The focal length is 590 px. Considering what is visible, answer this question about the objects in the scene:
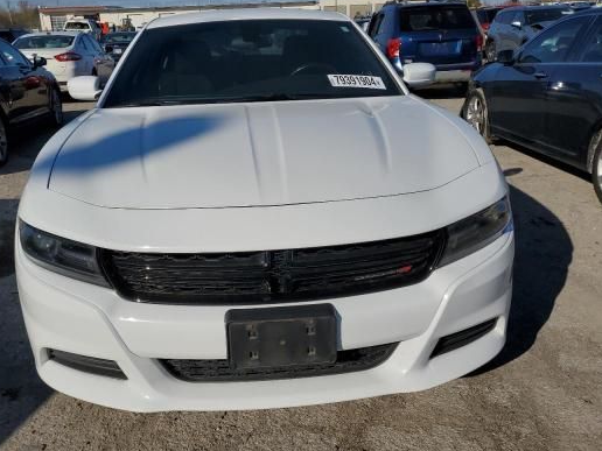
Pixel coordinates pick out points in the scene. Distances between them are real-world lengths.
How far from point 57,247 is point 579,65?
4539 millimetres

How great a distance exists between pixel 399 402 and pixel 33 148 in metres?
6.46

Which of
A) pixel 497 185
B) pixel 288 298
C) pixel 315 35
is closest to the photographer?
pixel 288 298

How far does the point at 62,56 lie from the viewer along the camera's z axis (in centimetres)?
1135

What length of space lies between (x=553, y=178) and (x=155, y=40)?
386 cm

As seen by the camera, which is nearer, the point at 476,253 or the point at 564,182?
the point at 476,253

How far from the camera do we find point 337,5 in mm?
64728

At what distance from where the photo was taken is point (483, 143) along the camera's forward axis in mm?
2504

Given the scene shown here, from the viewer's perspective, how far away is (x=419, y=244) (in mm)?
1962

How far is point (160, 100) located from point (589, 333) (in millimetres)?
2402

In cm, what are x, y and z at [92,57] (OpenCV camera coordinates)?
(-450, -363, 1255)

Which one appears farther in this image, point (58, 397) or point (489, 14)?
point (489, 14)

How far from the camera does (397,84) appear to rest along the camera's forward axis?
324 cm

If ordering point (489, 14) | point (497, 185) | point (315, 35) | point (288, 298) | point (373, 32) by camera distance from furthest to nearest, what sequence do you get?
point (489, 14), point (373, 32), point (315, 35), point (497, 185), point (288, 298)

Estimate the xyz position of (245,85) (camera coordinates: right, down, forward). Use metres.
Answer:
(-0.30, -0.75, 3.14)

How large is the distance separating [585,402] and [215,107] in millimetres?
2060

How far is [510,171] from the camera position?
171 inches

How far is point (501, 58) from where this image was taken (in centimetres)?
618

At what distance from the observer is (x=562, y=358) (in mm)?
2692

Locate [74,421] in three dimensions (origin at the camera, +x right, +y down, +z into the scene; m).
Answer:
(-0.89, 0.77, 2.31)

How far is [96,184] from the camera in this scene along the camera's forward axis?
2.07 metres

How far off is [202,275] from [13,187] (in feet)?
14.7

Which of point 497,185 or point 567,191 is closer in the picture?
point 497,185
